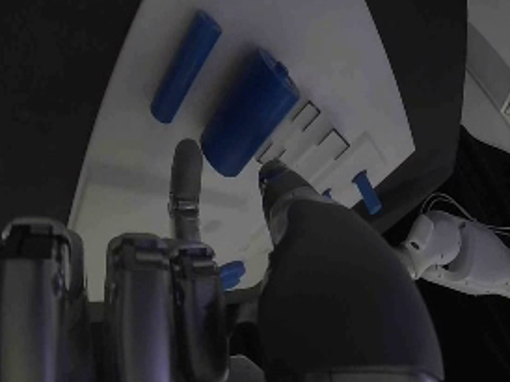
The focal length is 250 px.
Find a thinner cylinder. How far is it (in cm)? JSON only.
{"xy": [185, 68], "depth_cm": 11.2}
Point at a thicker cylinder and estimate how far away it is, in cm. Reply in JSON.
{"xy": [250, 110], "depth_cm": 12.9}
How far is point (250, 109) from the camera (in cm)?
12.8
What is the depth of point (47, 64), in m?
0.099
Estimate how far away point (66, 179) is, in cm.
15.5
